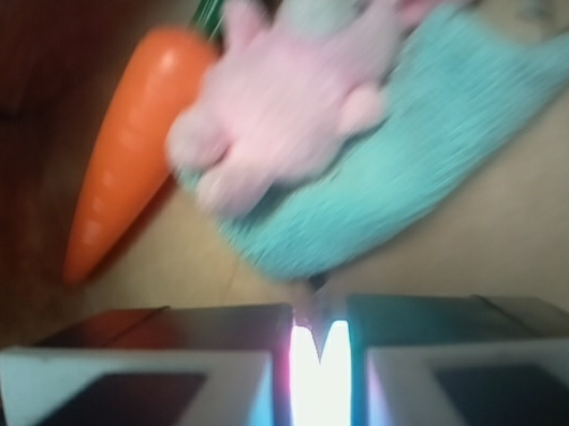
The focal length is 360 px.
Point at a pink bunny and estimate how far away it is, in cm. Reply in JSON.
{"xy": [292, 89], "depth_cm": 9.3}
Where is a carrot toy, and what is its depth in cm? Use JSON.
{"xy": [127, 171], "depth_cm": 11.0}
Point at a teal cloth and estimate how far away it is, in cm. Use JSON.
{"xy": [466, 87], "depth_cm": 8.9}
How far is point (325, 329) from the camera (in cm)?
12.5
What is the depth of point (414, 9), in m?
0.101
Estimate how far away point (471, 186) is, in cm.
11.6
